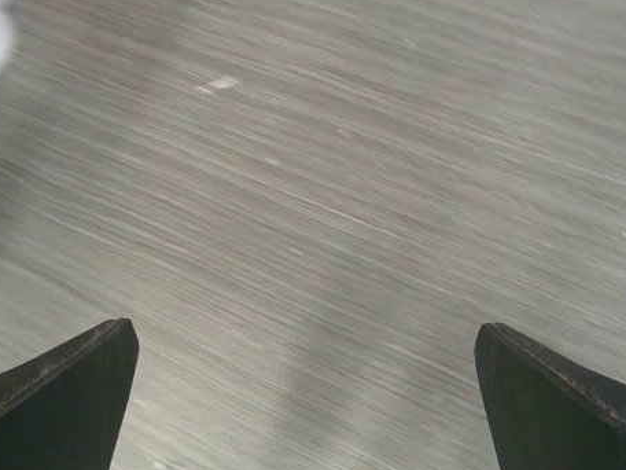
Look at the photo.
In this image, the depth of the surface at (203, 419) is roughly 29.8 centimeters.
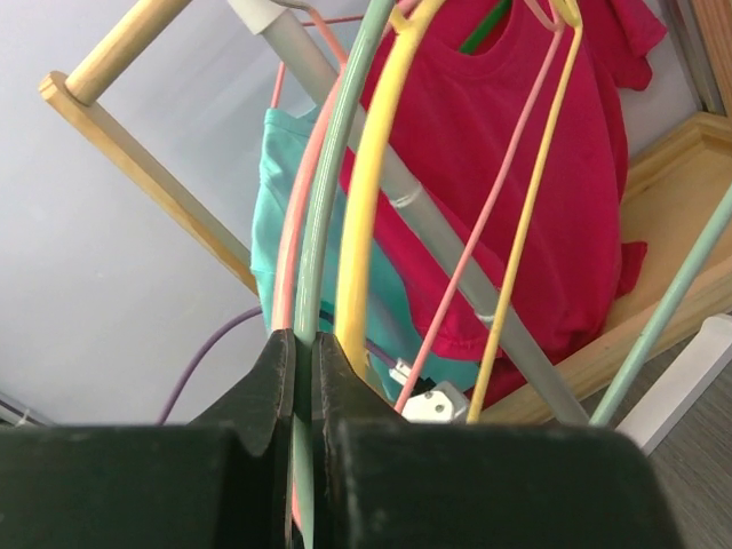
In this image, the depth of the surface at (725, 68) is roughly 54.8 centimeters.
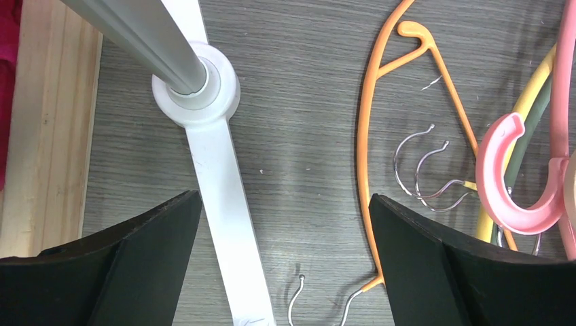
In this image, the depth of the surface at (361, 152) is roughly 22.9 centimeters.
